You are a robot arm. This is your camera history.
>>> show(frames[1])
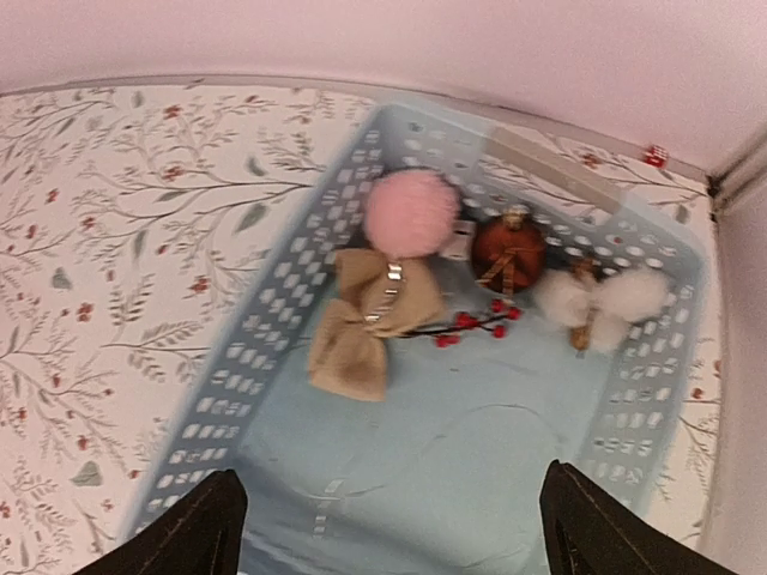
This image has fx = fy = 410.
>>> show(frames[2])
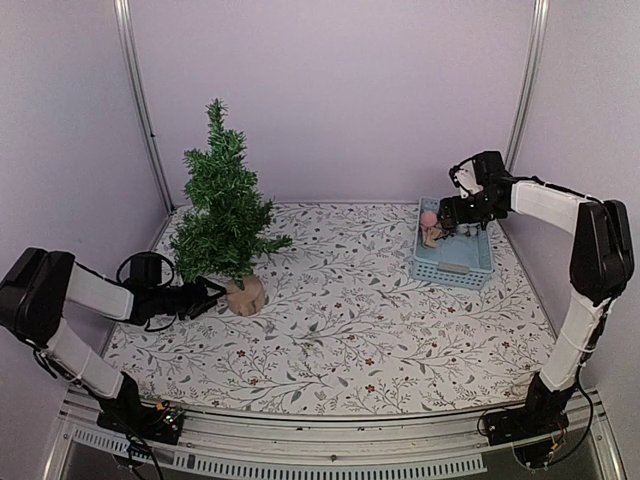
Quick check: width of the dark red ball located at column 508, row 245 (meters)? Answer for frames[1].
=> 0.049
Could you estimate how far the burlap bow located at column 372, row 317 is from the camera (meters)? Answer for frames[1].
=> 0.234
